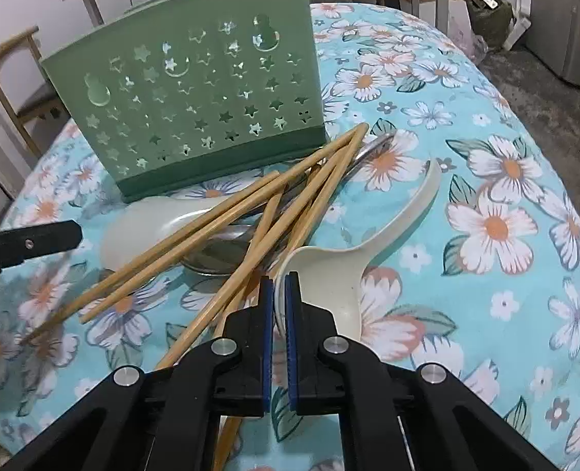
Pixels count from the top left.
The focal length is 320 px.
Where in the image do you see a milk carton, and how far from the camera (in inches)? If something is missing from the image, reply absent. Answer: absent
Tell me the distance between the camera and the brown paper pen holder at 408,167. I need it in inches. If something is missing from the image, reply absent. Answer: absent
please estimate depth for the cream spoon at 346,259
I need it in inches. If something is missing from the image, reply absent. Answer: 6.4
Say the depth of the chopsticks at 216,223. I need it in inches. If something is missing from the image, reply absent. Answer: 7.8
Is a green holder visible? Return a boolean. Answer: true
